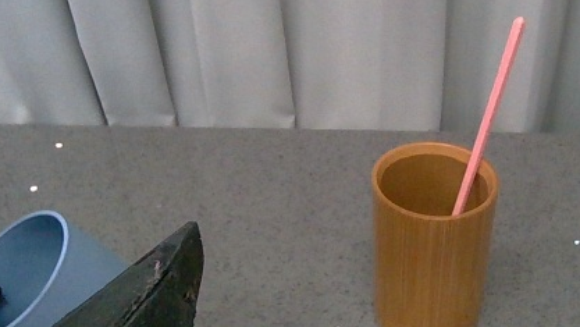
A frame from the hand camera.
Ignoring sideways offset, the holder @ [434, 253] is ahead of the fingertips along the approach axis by 17.9 centimeters.
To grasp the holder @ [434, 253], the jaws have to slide right.
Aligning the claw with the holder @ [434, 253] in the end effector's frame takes 3.0 centimeters to the right and 17.9 centimeters down.
